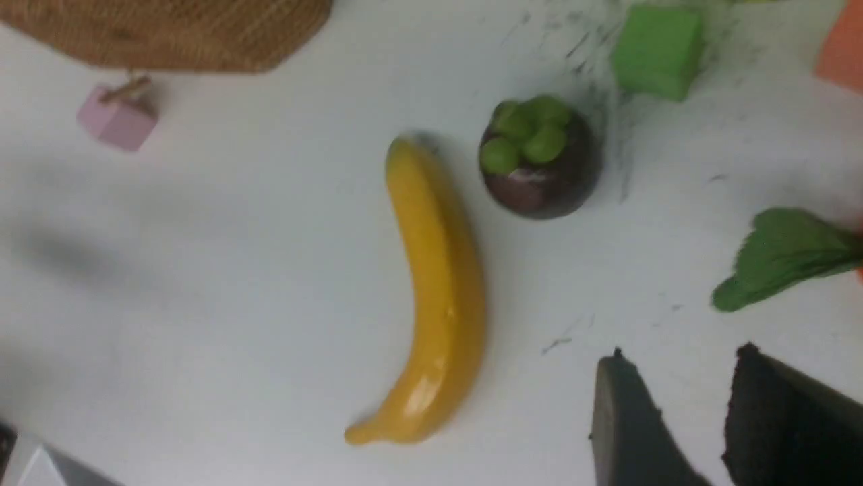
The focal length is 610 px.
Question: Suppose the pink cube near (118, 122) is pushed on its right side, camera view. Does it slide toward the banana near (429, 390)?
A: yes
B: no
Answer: B: no

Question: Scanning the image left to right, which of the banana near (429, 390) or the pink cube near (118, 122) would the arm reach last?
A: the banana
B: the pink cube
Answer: A: the banana

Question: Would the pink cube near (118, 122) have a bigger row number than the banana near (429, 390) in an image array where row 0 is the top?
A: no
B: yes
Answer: A: no

